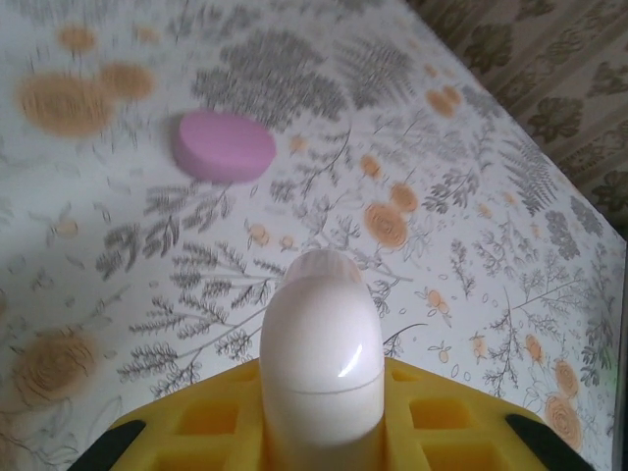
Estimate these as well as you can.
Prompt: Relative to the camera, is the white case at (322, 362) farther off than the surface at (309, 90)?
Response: nope

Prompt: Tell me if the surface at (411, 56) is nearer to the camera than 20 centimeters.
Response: nope

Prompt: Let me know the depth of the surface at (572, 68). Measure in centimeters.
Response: 50.5 centimeters

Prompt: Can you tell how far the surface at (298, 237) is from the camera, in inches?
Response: 9.8 inches

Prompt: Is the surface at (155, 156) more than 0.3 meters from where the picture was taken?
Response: nope

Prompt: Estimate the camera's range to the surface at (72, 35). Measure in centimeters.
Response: 23.6 centimeters

